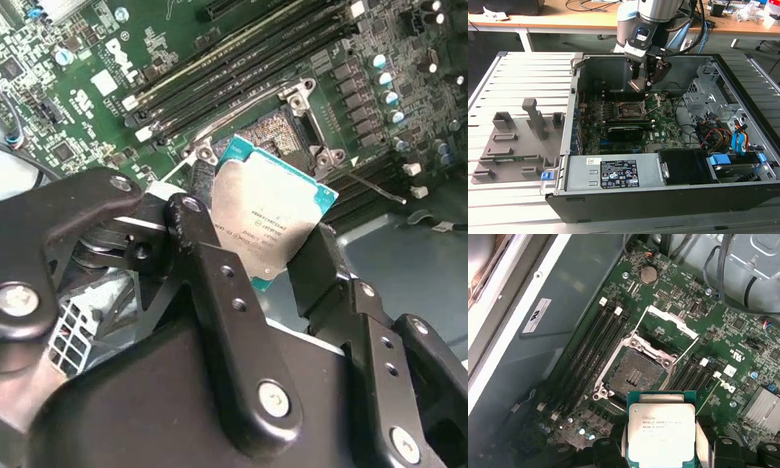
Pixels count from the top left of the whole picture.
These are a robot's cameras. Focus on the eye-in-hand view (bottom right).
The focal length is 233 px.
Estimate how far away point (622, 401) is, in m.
0.290
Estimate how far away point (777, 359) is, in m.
0.283
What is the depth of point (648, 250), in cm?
27.8
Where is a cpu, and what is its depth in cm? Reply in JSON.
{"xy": [662, 430], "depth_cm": 14.4}
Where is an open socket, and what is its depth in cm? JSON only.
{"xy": [637, 370], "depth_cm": 28.7}
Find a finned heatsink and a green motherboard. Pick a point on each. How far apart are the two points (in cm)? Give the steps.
Finned heatsink: pixel (766, 408), depth ≈ 27.7 cm
Green motherboard: pixel (719, 338), depth ≈ 28.4 cm
Offset in the image plane ≈ 10.0 cm
Depth offset = 28.4 - 27.7 = 0.7 cm
Total distance = √(offset in the image plane² + depth offset²) = √(10.0² + 0.7²) = 10.0 cm
